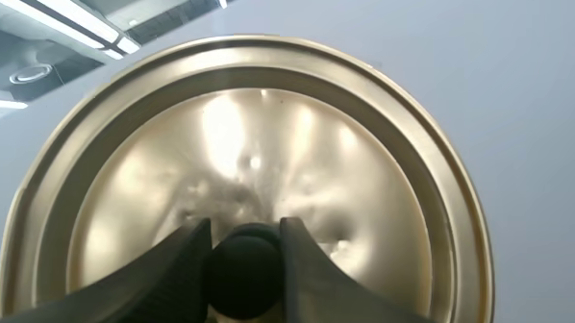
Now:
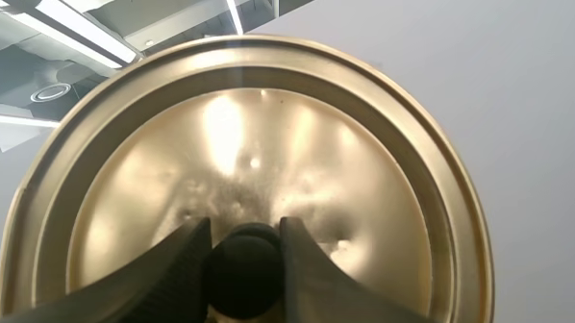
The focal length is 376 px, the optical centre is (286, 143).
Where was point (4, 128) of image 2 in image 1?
out of view
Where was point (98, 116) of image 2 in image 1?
moved
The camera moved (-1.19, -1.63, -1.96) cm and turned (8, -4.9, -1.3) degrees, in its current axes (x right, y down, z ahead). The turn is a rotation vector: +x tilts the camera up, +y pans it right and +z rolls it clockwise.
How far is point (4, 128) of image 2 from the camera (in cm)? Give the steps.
Match in image 1: out of view, so can't triangulate
Depth ≈ 188.1 cm
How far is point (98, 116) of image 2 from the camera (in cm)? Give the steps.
Match in image 1: it moved, so can't triangulate
Depth ≈ 14.0 cm
